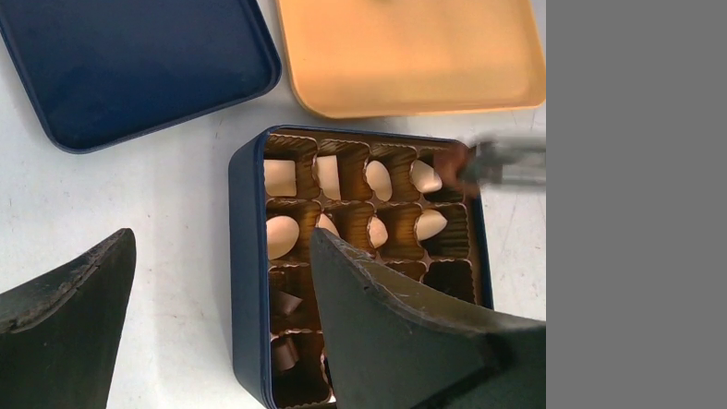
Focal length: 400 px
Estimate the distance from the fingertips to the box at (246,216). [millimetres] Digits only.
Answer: 118
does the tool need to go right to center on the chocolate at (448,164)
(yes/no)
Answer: yes
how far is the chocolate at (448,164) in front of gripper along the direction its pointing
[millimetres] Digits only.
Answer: 131
